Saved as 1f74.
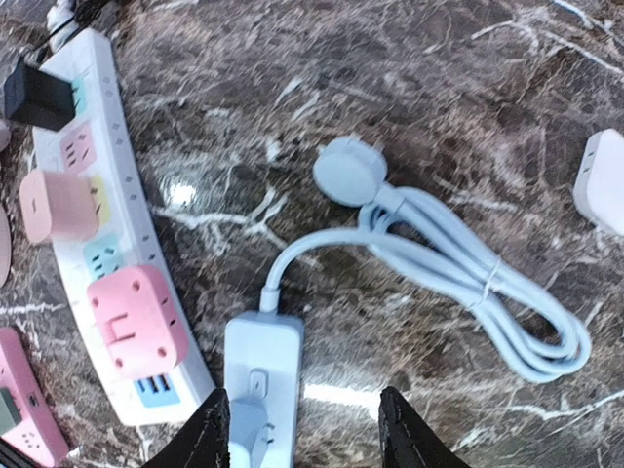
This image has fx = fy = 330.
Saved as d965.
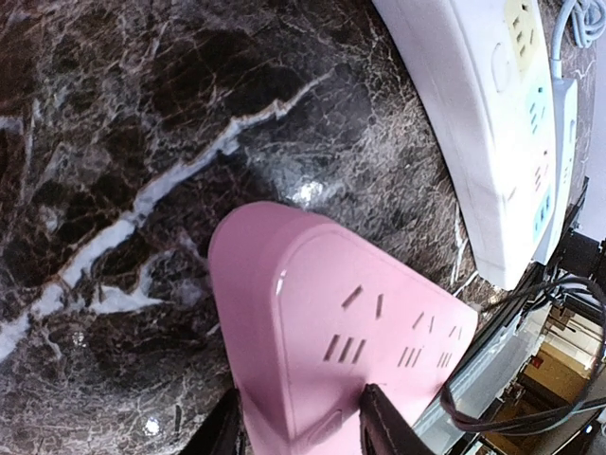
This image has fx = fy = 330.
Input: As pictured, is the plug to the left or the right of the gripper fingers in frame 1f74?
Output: left
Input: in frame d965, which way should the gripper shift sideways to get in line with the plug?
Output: right
